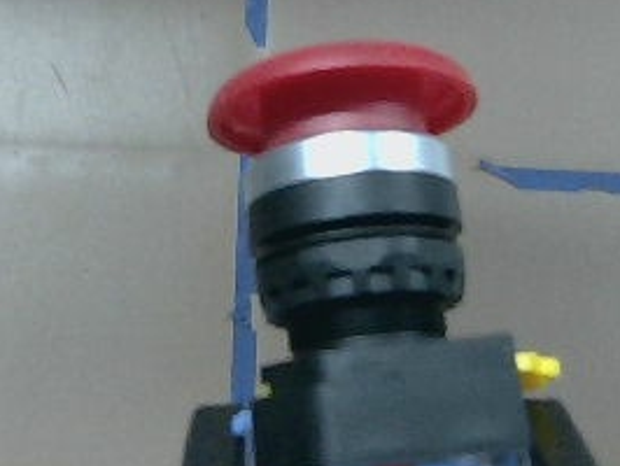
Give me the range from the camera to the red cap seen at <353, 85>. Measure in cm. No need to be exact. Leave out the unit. 16
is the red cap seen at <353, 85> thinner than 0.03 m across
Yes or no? yes
